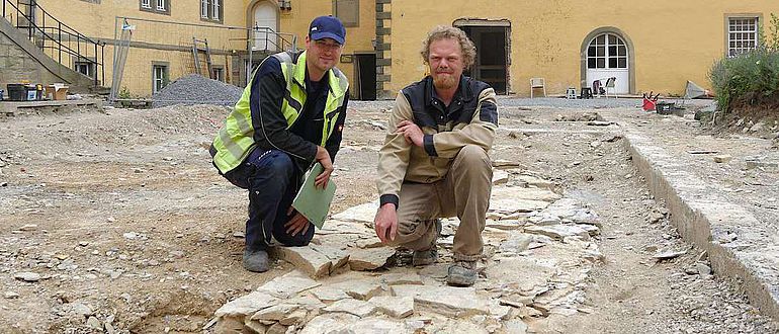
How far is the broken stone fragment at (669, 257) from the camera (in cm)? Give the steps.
Endpoints: (653, 258), (686, 251)
Actual span ≈ 18.3 cm
Span in the image = √((686 - 653)² + (258 - 251)²) = 34 px
Focal length ≈ 800 px
Distance = focal length × actual span / span in the image = 800 × 18.3 / 34 = 430.6 cm
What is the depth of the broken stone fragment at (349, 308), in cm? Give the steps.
Endpoints: (329, 304), (376, 311)
Actual span ≈ 20.5 cm
Span in the image = √((376 - 329)² + (311 - 304)²) = 48 px
Distance = focal length × actual span / span in the image = 800 × 20.5 / 48 = 341.7 cm
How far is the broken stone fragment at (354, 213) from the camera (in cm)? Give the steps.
Endpoints: (331, 214), (375, 214)
Actual span ≈ 29.3 cm
Span in the image = 375 - 331 = 44 px
Distance = focal length × actual span / span in the image = 800 × 29.3 / 44 = 532.7 cm
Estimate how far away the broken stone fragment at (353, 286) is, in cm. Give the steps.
Endpoints: (331, 285), (381, 287)
Actual span ≈ 23.4 cm
Span in the image = √((381 - 331)² + (287 - 285)²) = 50 px
Distance = focal length × actual span / span in the image = 800 × 23.4 / 50 = 374.4 cm
